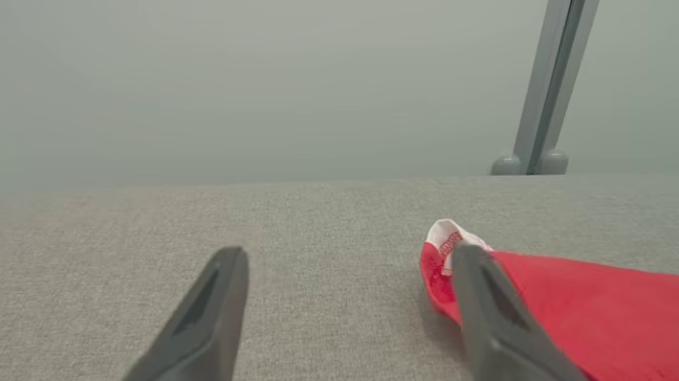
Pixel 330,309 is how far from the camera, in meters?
The depth is 0.251m.
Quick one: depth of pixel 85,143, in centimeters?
64.6cm.
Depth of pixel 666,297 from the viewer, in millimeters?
Looks like 226mm.
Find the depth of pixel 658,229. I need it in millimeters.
About 319mm.
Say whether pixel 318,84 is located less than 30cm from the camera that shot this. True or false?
false
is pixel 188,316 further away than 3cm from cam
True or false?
true
